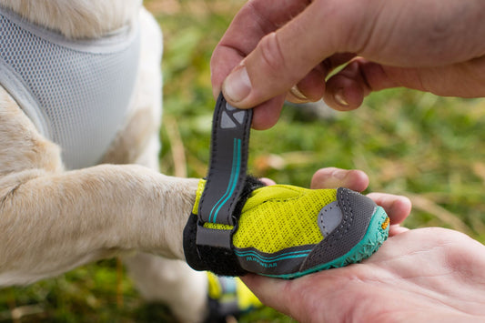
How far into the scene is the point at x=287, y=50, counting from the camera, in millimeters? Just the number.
327

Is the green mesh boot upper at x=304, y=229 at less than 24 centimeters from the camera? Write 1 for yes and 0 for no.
0

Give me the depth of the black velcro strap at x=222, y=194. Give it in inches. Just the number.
13.7

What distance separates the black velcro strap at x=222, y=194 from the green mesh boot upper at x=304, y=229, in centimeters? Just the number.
4.5

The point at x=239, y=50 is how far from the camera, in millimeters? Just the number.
385

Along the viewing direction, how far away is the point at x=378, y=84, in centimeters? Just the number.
41.9

